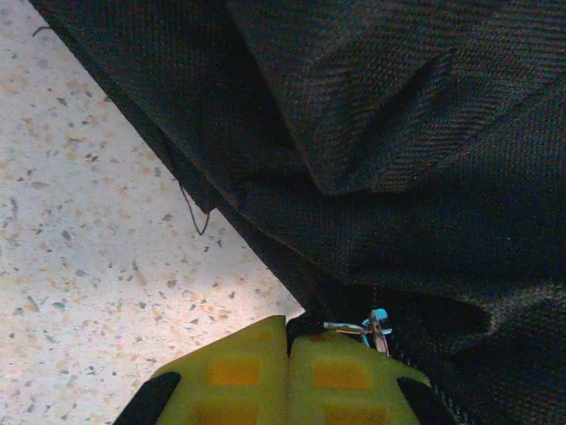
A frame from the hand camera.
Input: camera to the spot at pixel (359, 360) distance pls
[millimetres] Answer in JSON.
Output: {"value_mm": 69}
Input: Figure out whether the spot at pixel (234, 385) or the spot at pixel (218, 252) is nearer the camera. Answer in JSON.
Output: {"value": "spot at pixel (234, 385)"}
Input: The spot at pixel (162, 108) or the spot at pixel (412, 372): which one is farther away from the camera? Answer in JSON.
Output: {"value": "spot at pixel (162, 108)"}
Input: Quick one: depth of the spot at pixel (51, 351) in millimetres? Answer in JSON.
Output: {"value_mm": 124}
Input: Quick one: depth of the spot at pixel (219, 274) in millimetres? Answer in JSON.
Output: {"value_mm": 120}
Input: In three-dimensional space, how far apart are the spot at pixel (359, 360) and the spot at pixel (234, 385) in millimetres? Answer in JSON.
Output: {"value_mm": 25}
